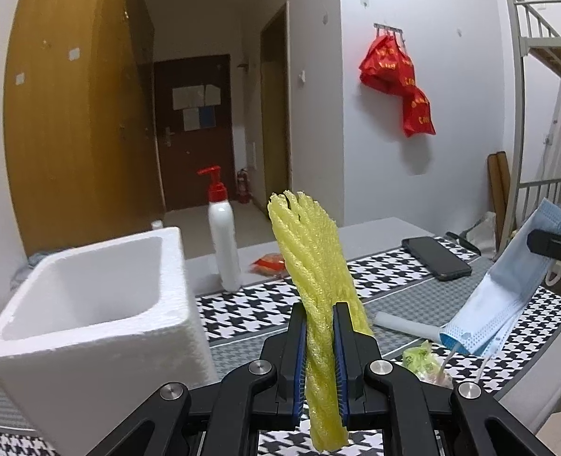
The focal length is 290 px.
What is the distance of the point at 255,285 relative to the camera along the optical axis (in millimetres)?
484

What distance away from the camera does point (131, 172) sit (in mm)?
2034

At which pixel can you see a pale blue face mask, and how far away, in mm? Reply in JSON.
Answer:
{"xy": [509, 285], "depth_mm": 176}

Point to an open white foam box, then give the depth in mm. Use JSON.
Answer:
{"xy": [95, 314], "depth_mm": 267}

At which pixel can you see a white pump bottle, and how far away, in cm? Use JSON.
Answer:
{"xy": [223, 238], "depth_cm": 43.5}

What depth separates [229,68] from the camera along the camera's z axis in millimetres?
3459

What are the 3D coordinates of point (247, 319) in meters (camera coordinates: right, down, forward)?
(-0.049, 0.130, 0.397)

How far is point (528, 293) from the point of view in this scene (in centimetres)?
15.9

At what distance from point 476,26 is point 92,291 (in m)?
2.581

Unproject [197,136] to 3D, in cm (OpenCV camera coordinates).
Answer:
(-113.5, -122.2, 364.7)

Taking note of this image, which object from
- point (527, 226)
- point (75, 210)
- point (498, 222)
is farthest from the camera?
point (498, 222)

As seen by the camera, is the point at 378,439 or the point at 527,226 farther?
the point at 378,439

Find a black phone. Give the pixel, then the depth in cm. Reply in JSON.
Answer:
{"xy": [436, 257], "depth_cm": 49.0}

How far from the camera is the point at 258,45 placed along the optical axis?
2.650 metres

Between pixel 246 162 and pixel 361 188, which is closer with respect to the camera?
pixel 361 188

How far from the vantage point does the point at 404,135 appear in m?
1.521

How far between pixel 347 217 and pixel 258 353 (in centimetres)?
132.9

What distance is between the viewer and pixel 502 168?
1810 mm

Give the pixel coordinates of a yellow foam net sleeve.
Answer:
(317, 285)

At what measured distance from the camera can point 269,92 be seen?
2.671m

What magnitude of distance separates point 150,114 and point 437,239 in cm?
354.4

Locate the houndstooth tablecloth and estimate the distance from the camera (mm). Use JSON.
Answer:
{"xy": [241, 308], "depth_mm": 422}

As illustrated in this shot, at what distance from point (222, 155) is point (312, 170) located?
229.1cm
